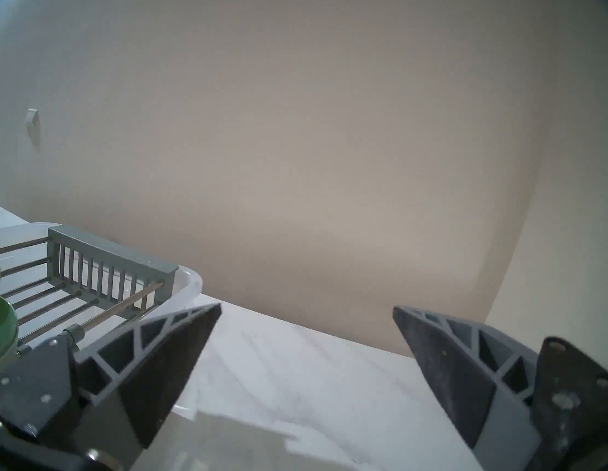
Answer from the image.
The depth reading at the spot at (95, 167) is one hundred two centimetres.
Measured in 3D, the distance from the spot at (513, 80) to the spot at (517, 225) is fifty-four centimetres.
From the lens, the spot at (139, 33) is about ninety-one centimetres away.
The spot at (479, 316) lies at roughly ninety-seven centimetres from the camera.
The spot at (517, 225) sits ninety centimetres from the camera.
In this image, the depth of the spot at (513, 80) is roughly eighty-one centimetres.
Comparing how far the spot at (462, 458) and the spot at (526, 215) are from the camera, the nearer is the spot at (462, 458).
